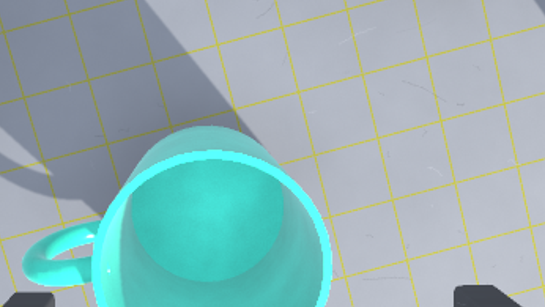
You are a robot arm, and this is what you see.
Question: Is the gap between the camera and the mug located at (x=200, y=258) smaller than 17 inches?
(1) Yes
(2) No
Answer: (1) Yes

Question: Depth reading at the surface at (x=471, y=197)?
(1) 54.7 inches
(2) 12.5 inches
(3) 33.4 inches
(4) 20.4 inches
Answer: (2) 12.5 inches

Question: Along the viewing direction, how far away is the surface at (x=293, y=77)?
(1) 112.1 inches
(2) 52.7 inches
(3) 24.8 inches
(4) 11.7 inches
Answer: (4) 11.7 inches

